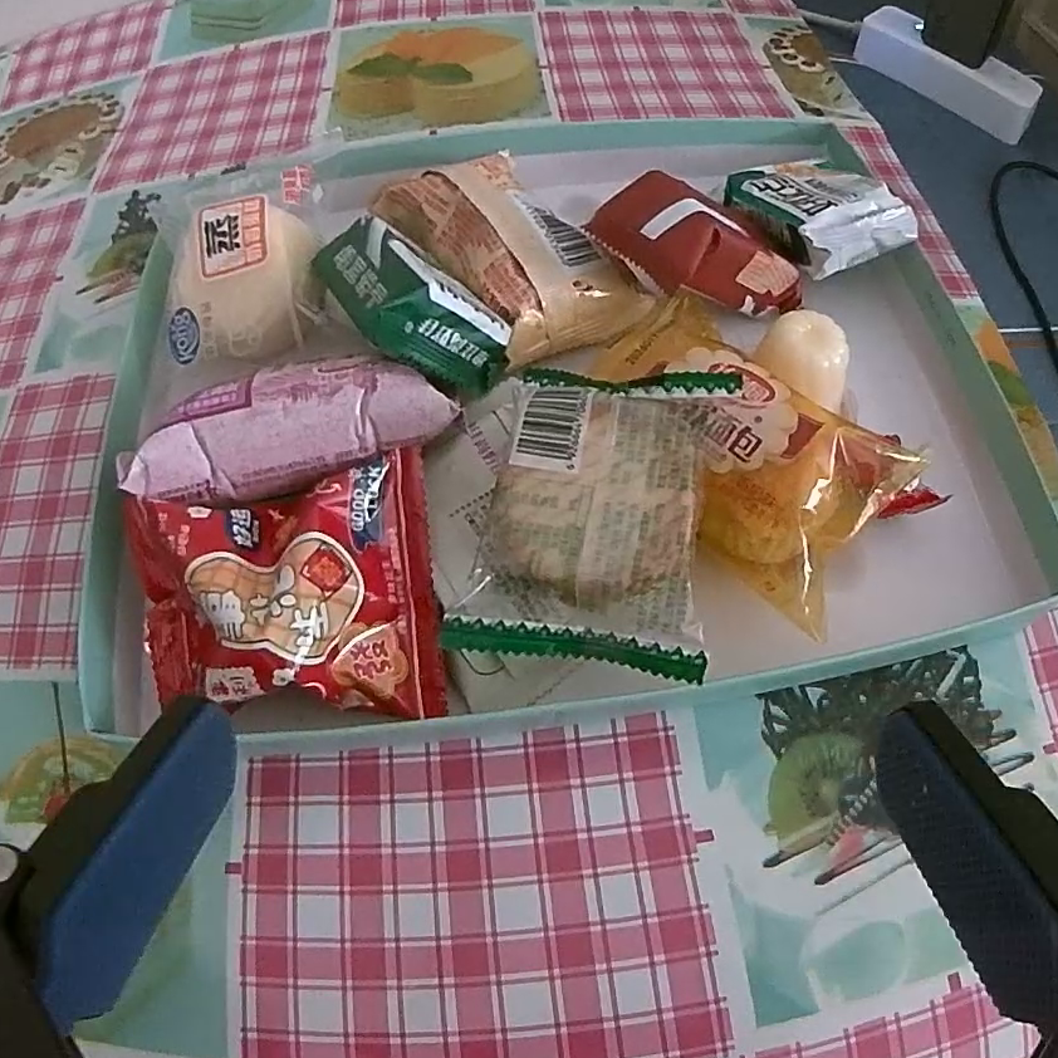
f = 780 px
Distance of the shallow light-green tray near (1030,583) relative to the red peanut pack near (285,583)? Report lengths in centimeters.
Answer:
Around 22.2 cm.
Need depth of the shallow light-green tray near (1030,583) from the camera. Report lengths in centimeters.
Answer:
I'd estimate 21.3 cm.
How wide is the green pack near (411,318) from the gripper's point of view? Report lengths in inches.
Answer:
That'd be about 1.1 in.
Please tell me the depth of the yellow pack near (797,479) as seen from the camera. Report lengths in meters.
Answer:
Roughly 0.193 m from the viewpoint.
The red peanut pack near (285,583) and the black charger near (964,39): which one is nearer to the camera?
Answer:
The nearer one is the red peanut pack.
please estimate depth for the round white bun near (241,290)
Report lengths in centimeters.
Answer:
Approximately 23.3 cm.
